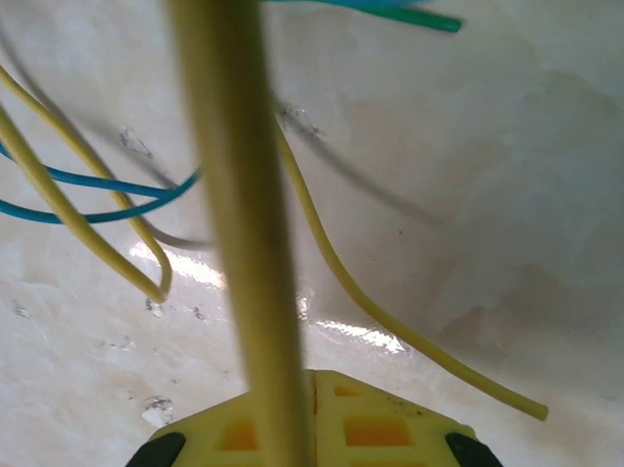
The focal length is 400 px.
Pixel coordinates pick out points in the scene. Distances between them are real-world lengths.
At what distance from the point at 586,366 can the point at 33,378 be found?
0.623 ft

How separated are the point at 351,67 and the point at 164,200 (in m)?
0.07

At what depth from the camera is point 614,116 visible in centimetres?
9.7

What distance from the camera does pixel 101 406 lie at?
149 millimetres

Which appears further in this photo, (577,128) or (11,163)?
(11,163)

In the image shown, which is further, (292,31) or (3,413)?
(3,413)

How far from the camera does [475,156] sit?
0.10 metres

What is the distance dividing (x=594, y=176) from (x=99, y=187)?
0.14 meters

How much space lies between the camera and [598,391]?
0.367 ft

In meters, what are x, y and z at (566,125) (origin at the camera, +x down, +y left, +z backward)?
(-0.027, -0.064, -0.099)

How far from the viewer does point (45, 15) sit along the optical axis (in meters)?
0.12

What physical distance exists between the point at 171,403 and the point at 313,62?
0.403ft

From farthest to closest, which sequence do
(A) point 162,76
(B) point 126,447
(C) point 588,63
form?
(B) point 126,447
(A) point 162,76
(C) point 588,63

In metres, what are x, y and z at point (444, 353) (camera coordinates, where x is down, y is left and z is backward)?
(0.036, -0.039, -0.118)

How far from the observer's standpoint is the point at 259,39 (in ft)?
0.36

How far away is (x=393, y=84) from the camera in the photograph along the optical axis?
0.345 ft

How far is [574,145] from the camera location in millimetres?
100
